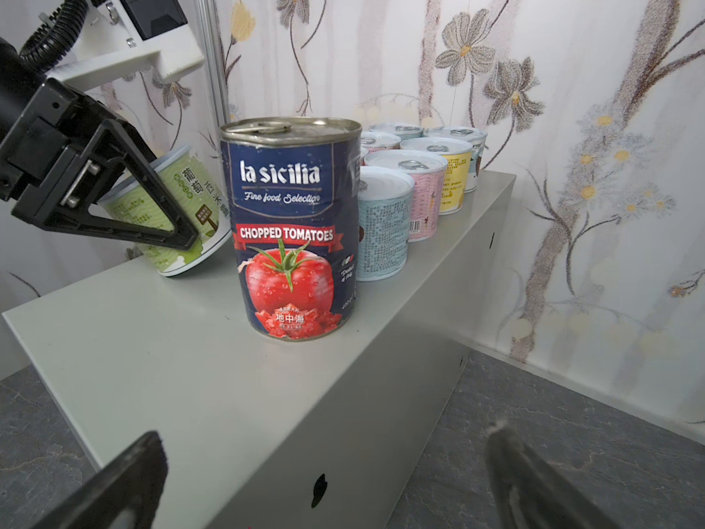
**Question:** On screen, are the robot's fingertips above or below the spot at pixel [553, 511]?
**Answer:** above

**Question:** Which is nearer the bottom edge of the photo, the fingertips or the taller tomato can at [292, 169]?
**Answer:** the fingertips

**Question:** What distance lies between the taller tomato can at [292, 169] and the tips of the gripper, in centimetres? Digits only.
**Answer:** 10.5

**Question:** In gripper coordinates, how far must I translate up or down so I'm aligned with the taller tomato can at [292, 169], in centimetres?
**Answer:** 5.8 up

